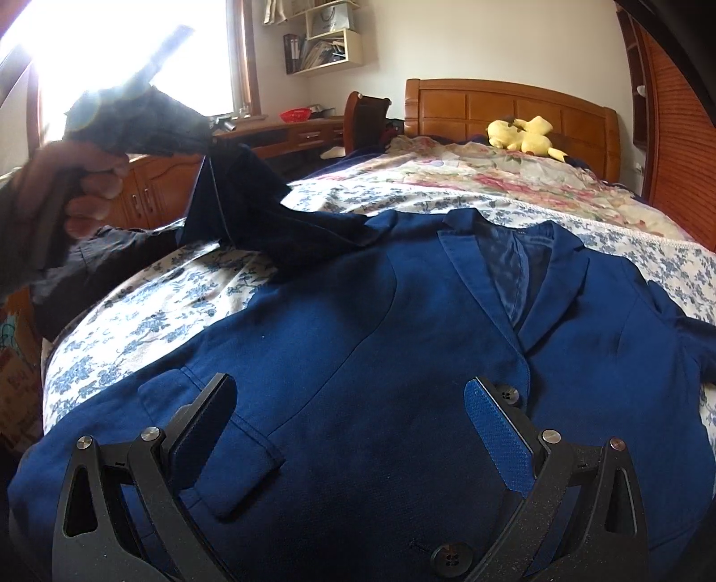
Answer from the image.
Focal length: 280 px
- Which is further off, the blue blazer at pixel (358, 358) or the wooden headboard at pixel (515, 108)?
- The wooden headboard.
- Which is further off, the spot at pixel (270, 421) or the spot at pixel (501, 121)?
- The spot at pixel (501, 121).
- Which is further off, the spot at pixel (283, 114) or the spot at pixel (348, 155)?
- The spot at pixel (283, 114).
